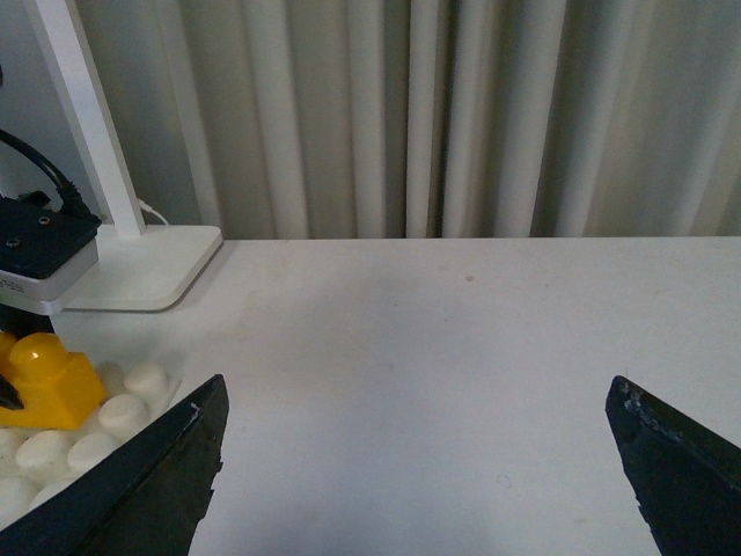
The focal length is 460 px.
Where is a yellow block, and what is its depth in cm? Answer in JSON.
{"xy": [46, 375], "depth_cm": 26.0}
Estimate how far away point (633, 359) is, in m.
0.371
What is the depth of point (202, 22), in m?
0.483
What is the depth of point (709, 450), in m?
0.074
